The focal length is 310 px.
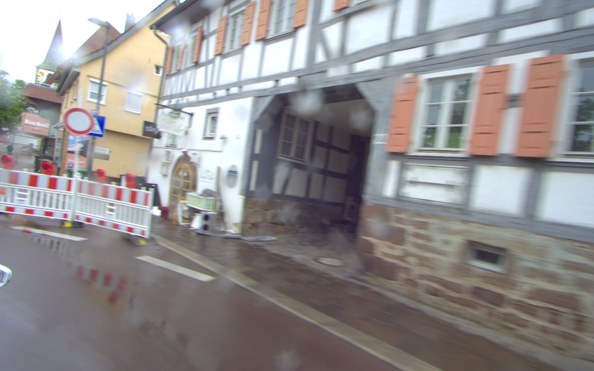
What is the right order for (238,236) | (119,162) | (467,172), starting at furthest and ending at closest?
(119,162), (238,236), (467,172)

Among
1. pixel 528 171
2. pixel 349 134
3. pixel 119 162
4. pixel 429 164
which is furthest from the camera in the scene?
pixel 119 162

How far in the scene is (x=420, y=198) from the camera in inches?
190

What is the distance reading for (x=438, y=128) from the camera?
15.8 ft

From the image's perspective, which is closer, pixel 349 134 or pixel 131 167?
pixel 349 134

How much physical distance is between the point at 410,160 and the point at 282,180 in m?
4.32

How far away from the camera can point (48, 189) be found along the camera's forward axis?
6745 millimetres

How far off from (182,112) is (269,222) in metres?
5.61

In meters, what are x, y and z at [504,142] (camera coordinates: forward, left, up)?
(4.13, -2.79, 0.66)

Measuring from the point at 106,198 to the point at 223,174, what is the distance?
2983 millimetres

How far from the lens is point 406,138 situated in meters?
4.98

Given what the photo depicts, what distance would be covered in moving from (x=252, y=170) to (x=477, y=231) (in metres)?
5.40

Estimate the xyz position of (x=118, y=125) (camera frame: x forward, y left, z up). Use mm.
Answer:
(18034, 10618, 3898)

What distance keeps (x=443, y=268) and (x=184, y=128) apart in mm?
8812

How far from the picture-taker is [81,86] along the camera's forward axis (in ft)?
54.9

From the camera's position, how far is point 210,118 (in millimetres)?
9652

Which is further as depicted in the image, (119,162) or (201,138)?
(119,162)

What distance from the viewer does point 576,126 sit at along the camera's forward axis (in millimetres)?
3721

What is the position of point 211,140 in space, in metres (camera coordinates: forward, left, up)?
(9.25, 2.62, 1.56)

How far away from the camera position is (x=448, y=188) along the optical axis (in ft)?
14.8

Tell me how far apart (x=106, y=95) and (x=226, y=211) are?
46.1 feet

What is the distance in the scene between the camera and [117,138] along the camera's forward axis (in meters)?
18.4

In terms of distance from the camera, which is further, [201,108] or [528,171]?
[201,108]
